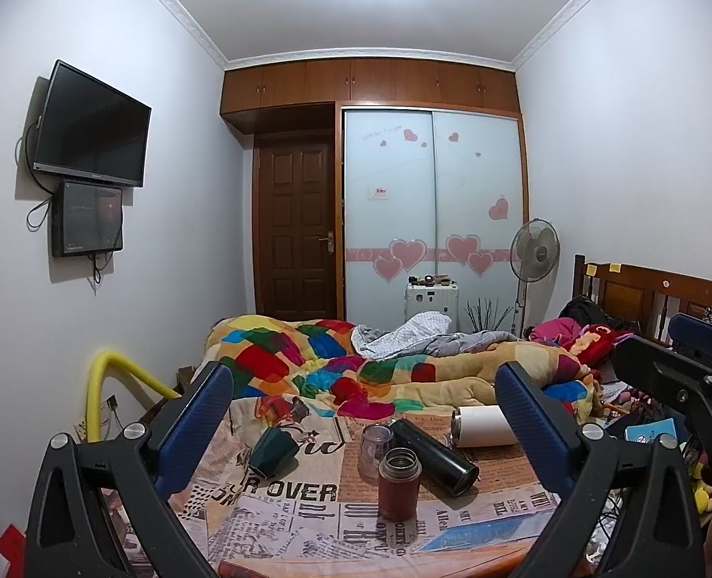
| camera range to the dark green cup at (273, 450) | 49.4 cm |
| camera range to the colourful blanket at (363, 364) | 112.5 cm |
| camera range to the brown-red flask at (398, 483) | 36.1 cm |
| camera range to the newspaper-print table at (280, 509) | 41.4 cm |
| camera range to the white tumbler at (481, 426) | 51.3 cm |
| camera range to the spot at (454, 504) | 40.4 cm |
